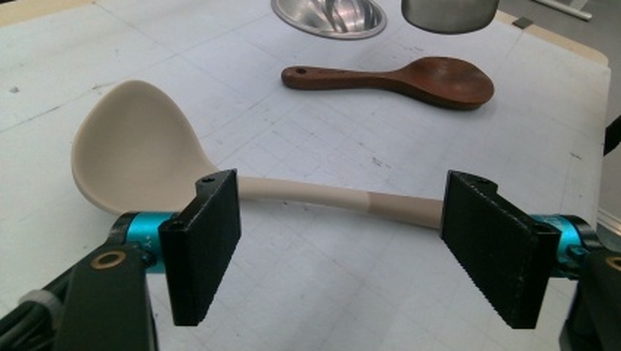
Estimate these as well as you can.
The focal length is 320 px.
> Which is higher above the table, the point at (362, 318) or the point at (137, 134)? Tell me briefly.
The point at (137, 134) is higher.
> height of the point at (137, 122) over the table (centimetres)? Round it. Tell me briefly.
It's 4 cm up.
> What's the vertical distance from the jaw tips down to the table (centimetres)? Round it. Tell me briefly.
I'd estimate 9 cm.
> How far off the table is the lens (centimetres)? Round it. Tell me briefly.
The camera is at 18 cm.
